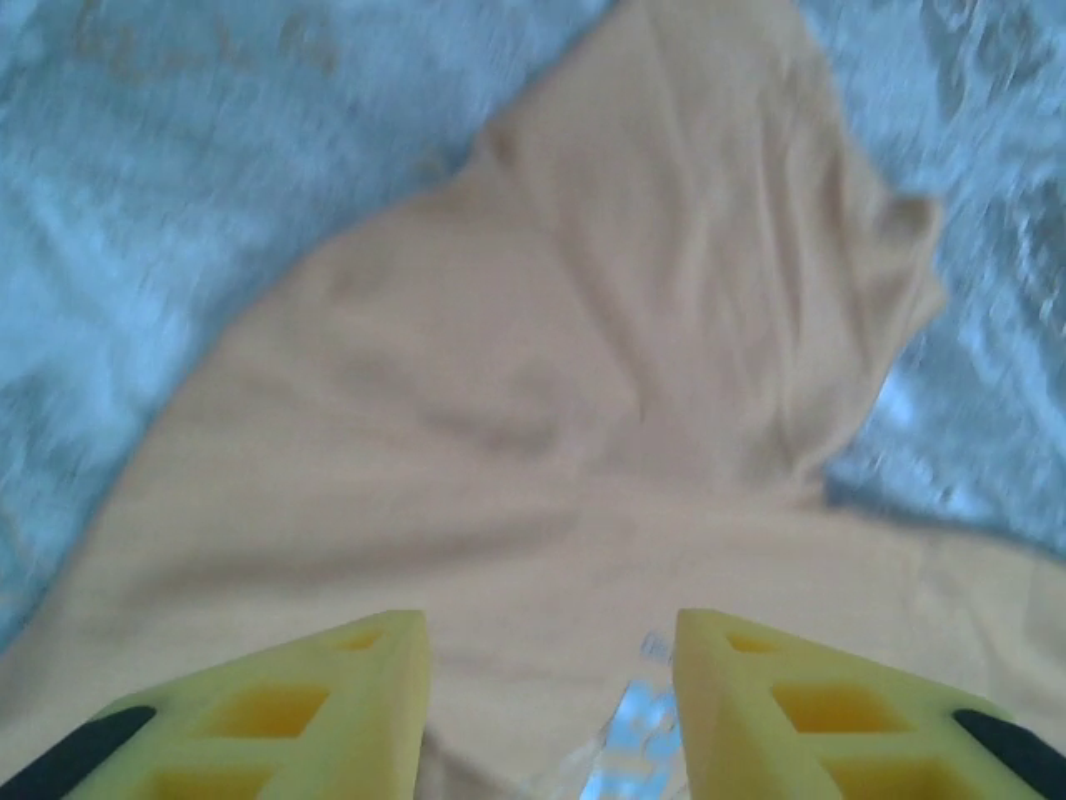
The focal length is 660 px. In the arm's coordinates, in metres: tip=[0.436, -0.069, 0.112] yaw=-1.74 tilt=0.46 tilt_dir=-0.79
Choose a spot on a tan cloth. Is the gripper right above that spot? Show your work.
Tan cloth: at (538, 412)
Where the gripper would land: (456, 502)
Gap right in the image ~ 0.023 m
Gap up in the image ~ 0.024 m
Image right, in the arm's axes = (cos(yaw), sin(yaw)) = (cos(-1.74), sin(-1.74)) = (-0.168, -0.986)
Image up, in the arm's axes = (-sin(yaw), cos(yaw)) = (0.986, -0.168)
Move = gap right * image right + gap up * image up = 0.023 * (-0.168, -0.986) + 0.024 * (0.986, -0.168) = (0.020, -0.027) m
Goal = tip + move = (0.436, -0.069) + (0.020, -0.027) = (0.456, -0.096) m
Distance to move = sqrt(0.020**2 + (-0.027)**2) = 0.034 m
Lined up (within 0.02 m)? 0.034 >= 0.02, so no
